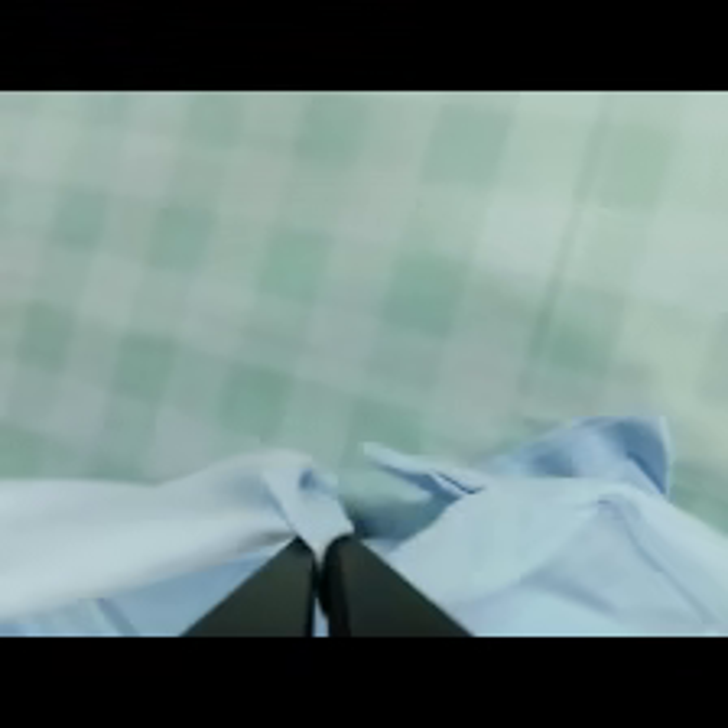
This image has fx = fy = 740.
How far does the camera sit from point (567, 440)?
[A] 34.7 cm [B] 17.0 cm [C] 70.9 cm

A

Distance, point (381, 498) to point (511, 359)?
[A] 9.6 cm [B] 17.6 cm

A

What's the depth to point (580, 424)?
[A] 19.6 cm [B] 112.2 cm [C] 35.0 cm [D] 62.7 cm

C

Estimate how far from the lens point (485, 264) is.
[A] 3.6 cm [B] 7.8 cm [C] 17.0 cm [D] 37.1 cm

D

Need depth of point (511, 359) from the camera.
[A] 167.1 cm [B] 36.5 cm [C] 78.1 cm [D] 17.1 cm

B

